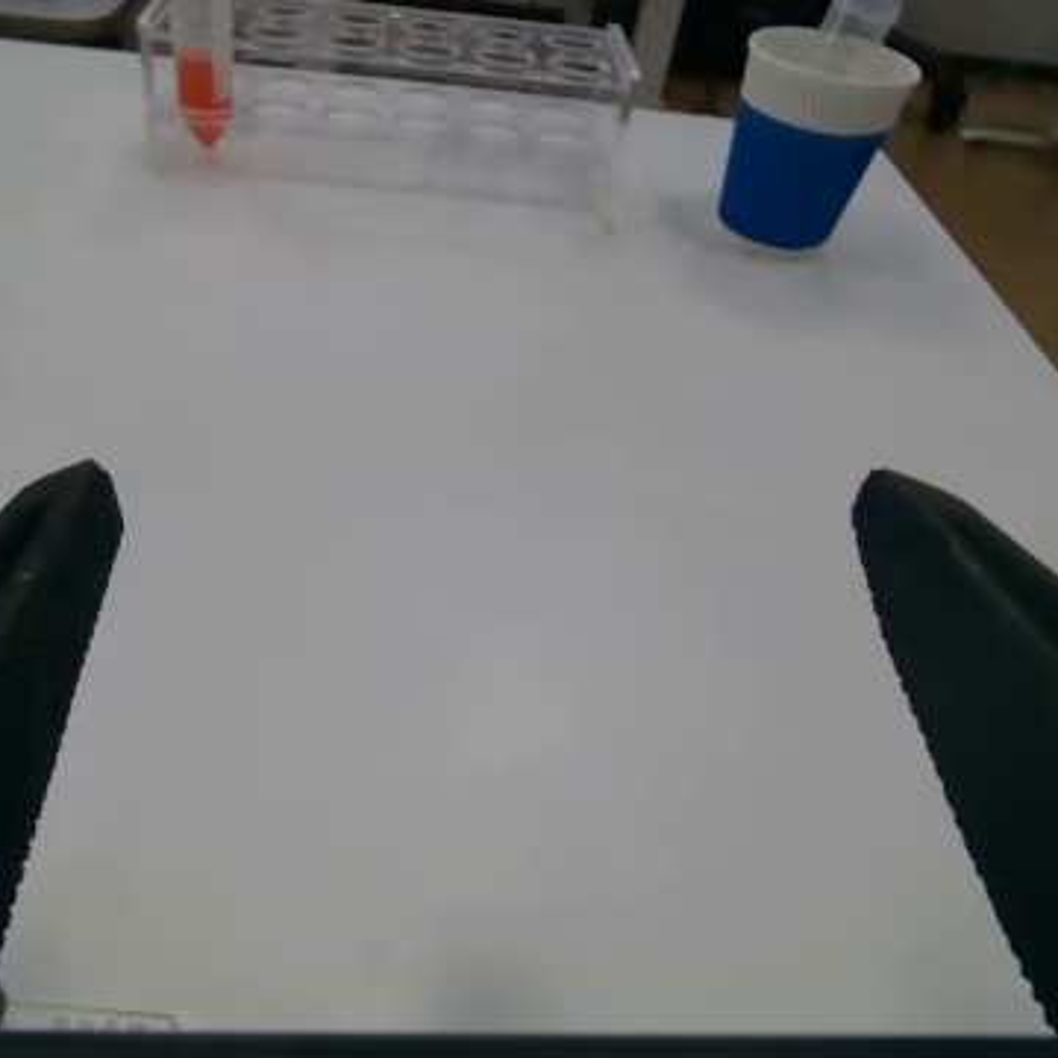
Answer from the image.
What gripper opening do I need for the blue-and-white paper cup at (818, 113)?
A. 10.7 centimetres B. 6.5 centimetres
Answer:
B.
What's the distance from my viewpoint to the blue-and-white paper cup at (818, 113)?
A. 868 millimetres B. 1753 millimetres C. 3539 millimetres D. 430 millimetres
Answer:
D.
